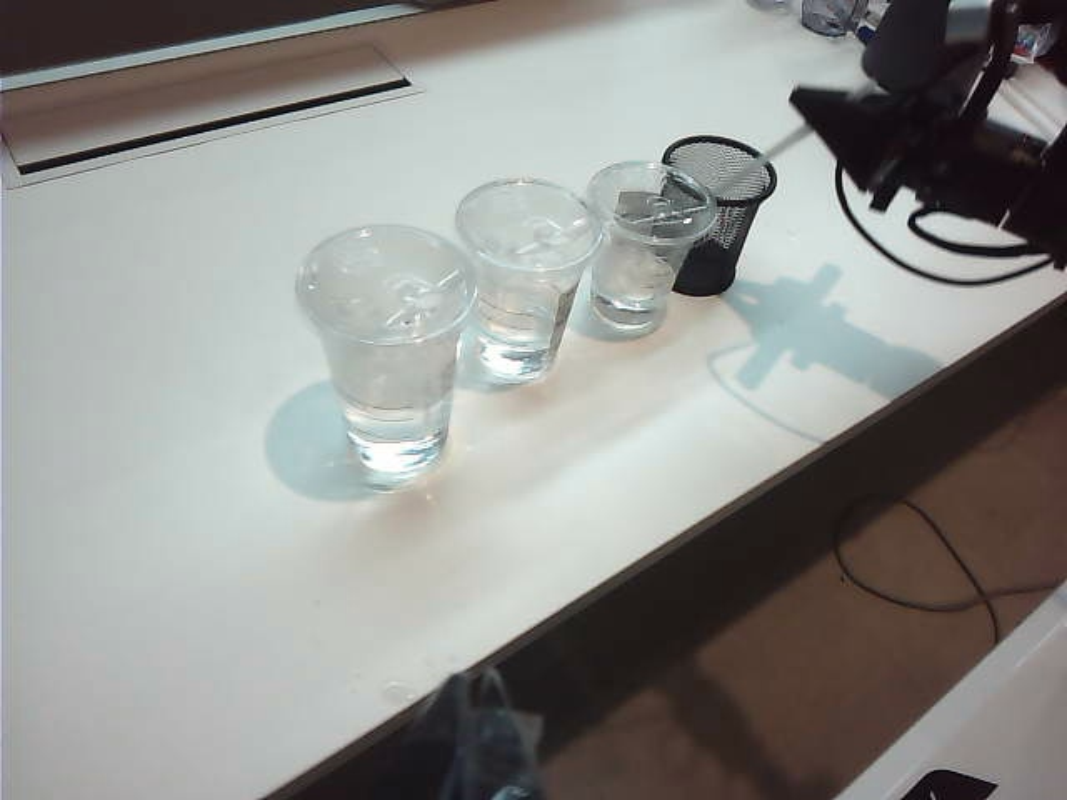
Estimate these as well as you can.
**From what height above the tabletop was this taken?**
432 mm.

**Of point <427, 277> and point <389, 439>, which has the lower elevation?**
Point <389, 439>.

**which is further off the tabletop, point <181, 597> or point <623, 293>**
Point <623, 293>.

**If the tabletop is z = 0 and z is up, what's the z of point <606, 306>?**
21 mm.

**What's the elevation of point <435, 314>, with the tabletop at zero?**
148 mm.

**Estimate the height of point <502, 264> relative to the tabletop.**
118 mm.

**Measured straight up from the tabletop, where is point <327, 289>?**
150 mm.

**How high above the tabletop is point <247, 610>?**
0 mm.

